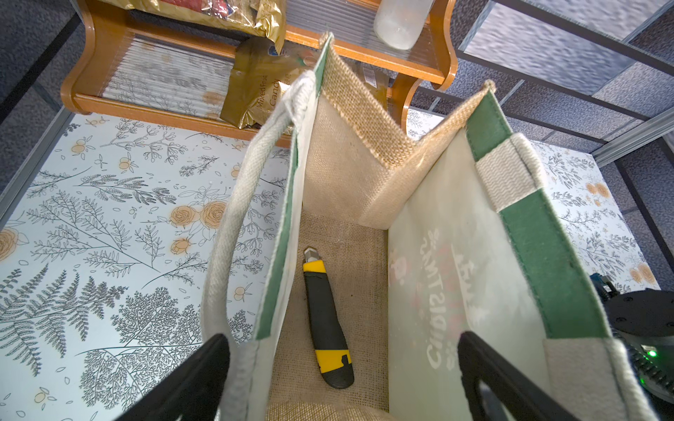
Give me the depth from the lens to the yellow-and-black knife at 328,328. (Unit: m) 0.280 metres
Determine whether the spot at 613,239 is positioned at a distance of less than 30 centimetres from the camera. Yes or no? No
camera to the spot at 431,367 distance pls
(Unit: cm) 21.3 centimetres
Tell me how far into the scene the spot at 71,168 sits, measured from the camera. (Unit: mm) 299 millimetres
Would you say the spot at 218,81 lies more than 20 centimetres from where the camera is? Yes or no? Yes
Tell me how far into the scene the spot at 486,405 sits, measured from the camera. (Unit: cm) 8.0 centimetres
